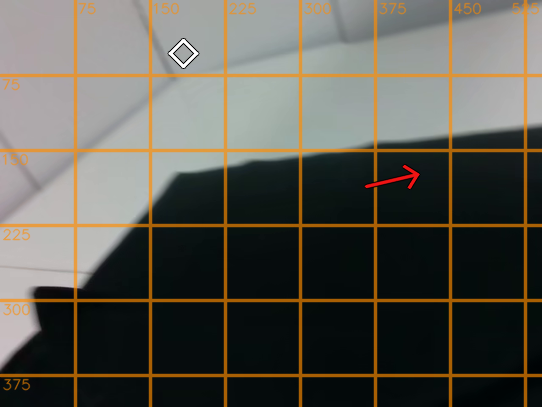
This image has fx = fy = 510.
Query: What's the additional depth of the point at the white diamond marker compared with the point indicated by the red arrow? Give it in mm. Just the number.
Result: 574
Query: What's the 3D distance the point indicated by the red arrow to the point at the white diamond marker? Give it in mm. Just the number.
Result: 721
